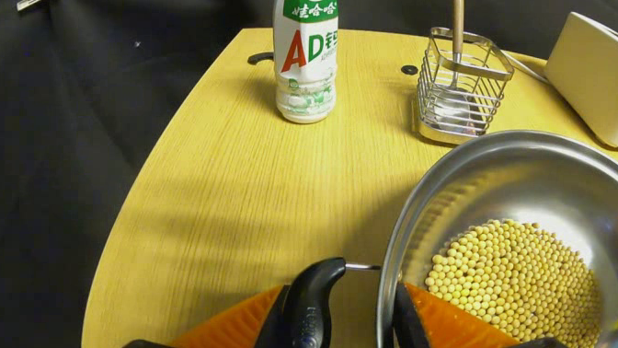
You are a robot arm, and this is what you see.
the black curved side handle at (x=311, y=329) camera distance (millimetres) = 107
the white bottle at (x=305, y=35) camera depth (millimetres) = 220
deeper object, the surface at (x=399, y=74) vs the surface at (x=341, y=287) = surface at (x=399, y=74)
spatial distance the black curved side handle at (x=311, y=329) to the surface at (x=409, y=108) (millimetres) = 296
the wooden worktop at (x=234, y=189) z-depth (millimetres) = 241
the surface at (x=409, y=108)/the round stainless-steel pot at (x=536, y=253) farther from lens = surface at (x=409, y=108)
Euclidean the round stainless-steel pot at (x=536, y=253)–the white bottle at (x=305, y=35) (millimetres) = 282
